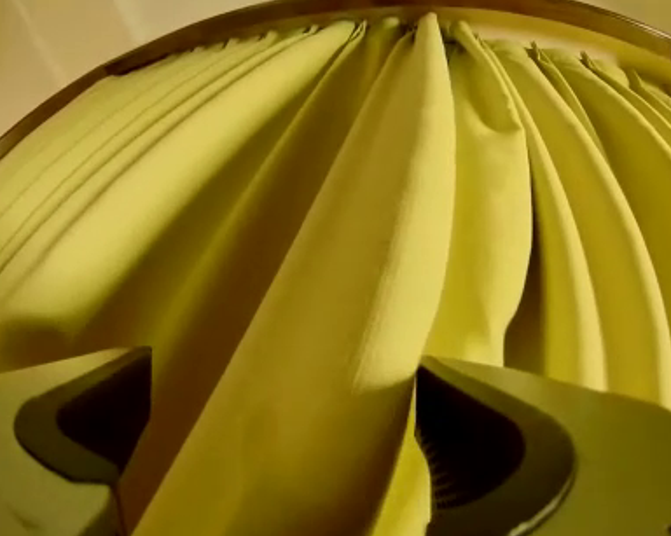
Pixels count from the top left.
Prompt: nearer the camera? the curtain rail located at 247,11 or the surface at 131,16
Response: The curtain rail located at 247,11.

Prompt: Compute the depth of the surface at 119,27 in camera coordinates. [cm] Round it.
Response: 91 cm.

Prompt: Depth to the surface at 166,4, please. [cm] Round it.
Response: 82 cm.

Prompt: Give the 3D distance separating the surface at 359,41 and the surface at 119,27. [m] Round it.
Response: 1.83 m.

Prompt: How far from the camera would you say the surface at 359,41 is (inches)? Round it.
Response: 22 in.

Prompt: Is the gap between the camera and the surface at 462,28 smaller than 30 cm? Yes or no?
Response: No.

